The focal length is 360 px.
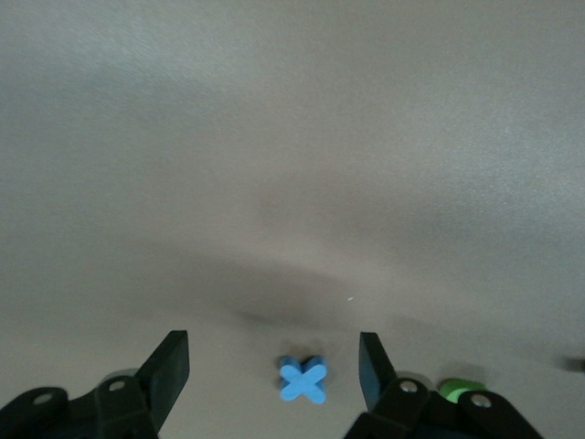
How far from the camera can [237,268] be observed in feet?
0.586

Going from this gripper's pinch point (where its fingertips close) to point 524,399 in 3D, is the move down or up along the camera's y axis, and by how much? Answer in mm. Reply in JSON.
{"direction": "down", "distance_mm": 32}

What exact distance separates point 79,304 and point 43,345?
0.035 m

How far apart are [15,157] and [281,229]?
0.438 feet

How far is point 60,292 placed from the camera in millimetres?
186

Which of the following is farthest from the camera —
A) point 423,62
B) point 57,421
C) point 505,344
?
point 505,344

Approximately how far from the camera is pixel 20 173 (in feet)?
0.564

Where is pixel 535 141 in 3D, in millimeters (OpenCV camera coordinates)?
(108, -37, 158)

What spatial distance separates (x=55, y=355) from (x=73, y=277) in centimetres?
5.0

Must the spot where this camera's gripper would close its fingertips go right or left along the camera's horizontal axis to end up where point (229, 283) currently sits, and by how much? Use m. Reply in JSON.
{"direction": "left", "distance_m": 0.023}

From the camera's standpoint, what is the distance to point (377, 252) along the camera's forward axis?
6.84 inches

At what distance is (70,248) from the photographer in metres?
0.180

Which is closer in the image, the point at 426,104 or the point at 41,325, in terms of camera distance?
the point at 426,104

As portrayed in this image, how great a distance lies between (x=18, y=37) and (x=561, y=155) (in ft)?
0.819

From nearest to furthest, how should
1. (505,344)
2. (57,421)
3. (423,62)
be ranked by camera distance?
1. (57,421)
2. (423,62)
3. (505,344)

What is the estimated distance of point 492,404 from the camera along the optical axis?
0.098 m

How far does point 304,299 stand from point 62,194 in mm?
131

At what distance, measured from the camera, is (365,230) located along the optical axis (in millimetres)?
171

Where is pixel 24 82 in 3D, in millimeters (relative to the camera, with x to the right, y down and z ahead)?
(-125, -65, 162)

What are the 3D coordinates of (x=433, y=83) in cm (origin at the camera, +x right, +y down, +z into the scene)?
(6.0, -6.1, 15.4)

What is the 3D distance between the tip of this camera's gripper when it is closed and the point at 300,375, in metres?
0.030

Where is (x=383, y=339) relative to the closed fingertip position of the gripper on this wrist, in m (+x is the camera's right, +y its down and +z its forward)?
(0.056, -0.001, 0.021)

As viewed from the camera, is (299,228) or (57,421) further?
(299,228)

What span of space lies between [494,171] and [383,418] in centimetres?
12.5

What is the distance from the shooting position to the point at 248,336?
0.616ft

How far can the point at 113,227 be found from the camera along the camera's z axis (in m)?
0.176

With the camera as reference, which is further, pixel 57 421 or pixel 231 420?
pixel 231 420
